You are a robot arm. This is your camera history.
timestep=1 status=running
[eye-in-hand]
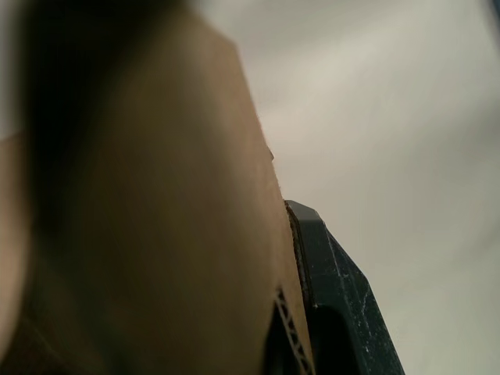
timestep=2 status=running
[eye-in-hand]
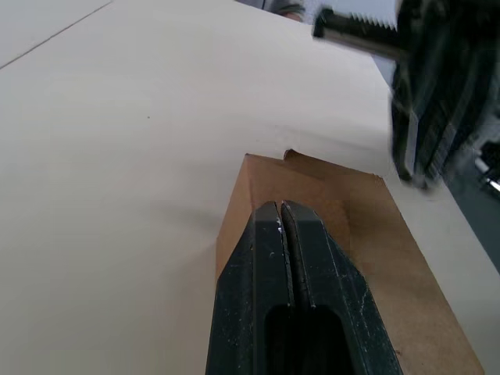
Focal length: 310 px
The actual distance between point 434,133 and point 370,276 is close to 5 centimetres.
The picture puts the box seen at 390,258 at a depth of 11 centimetres.
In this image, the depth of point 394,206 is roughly 12 centimetres.
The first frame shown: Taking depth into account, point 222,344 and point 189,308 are 2 centimetres apart.
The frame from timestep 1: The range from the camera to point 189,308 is 10 centimetres.
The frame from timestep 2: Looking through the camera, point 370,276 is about 10 centimetres away.
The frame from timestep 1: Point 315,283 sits 6 centimetres from the camera.
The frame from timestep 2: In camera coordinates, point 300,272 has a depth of 6 centimetres.
